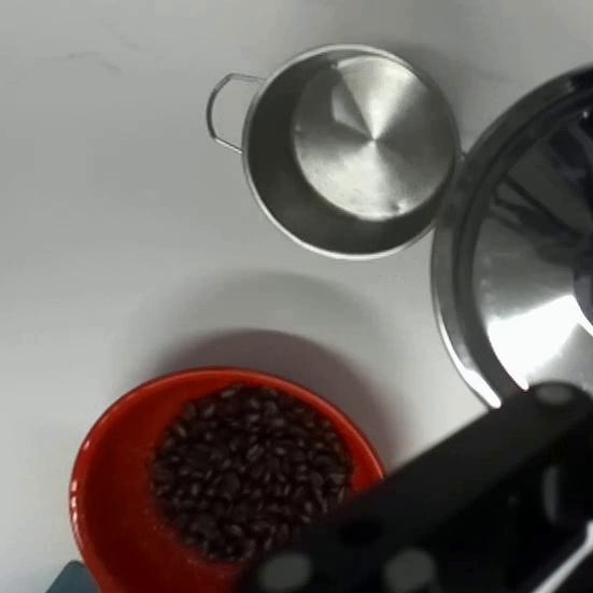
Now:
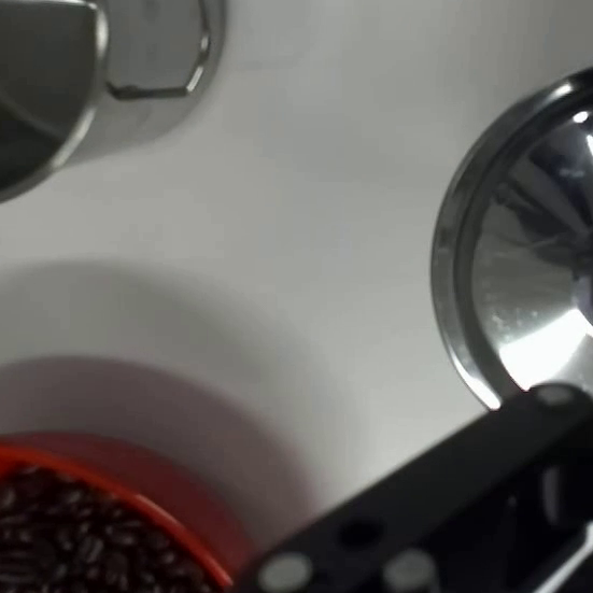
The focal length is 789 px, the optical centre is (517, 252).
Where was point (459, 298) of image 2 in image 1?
moved
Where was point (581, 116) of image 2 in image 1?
moved
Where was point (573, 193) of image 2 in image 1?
moved
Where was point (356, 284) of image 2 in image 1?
hidden
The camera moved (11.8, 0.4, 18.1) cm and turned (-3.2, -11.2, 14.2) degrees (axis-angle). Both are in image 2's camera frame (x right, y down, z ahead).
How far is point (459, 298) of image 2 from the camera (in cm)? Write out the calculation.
Match in image 1: it moved, so can't triangulate
Depth ≈ 18.8 cm
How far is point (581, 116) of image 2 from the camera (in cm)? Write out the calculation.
Match in image 1: it moved, so can't triangulate
Depth ≈ 17.5 cm
